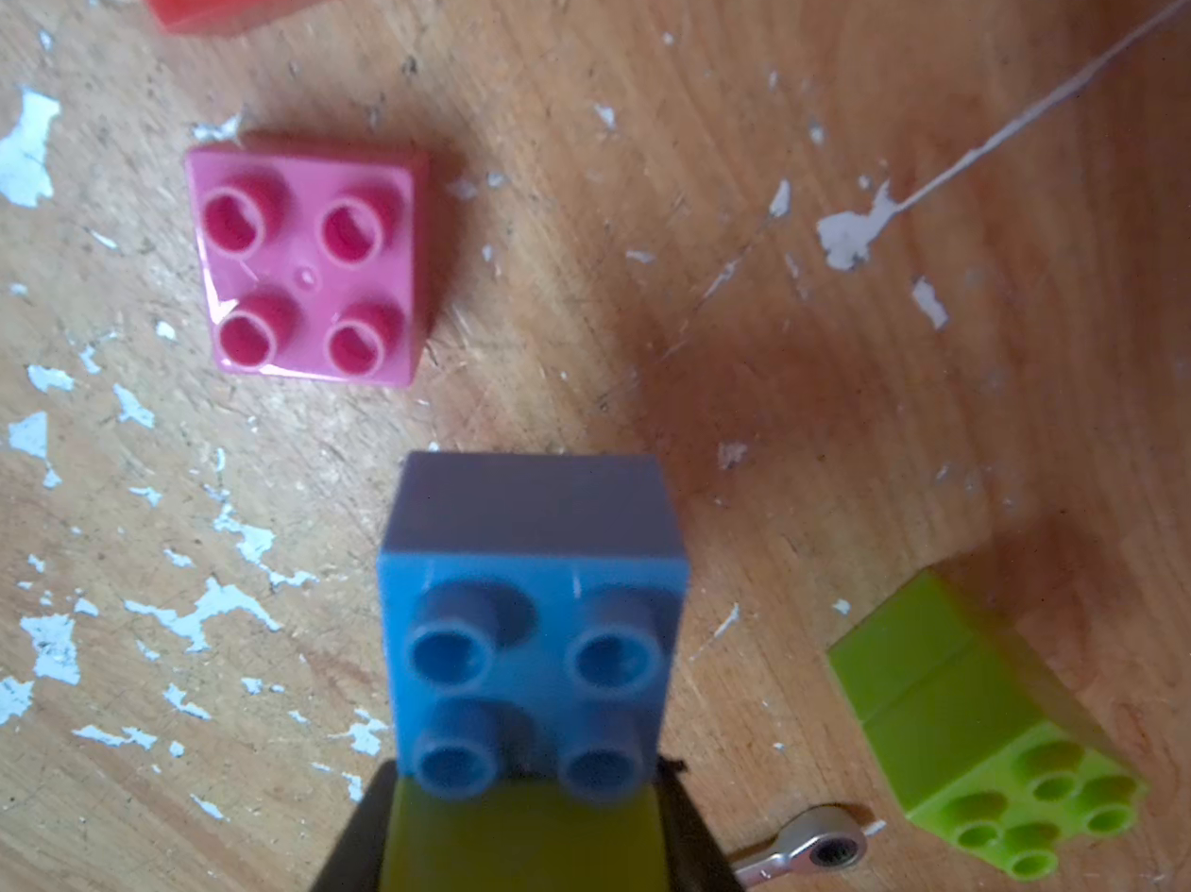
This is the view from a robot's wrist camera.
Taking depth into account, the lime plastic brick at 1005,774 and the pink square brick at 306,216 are 6 inches apart.
